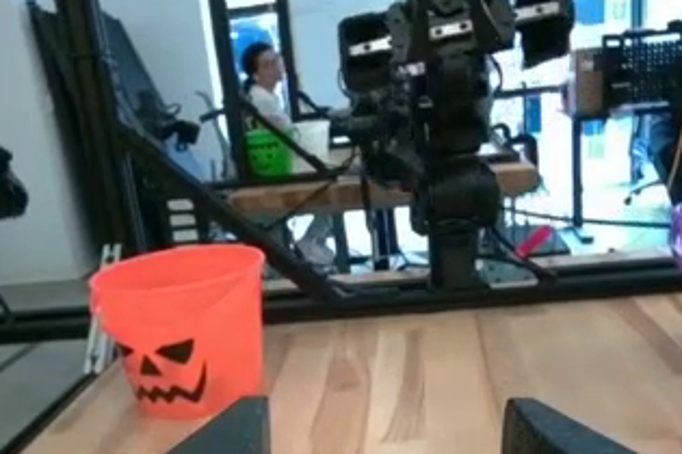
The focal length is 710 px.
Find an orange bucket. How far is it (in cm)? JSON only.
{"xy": [176, 299], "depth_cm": 53.4}
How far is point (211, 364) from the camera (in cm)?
56.6
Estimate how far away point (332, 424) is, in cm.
53.1
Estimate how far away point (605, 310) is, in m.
0.701
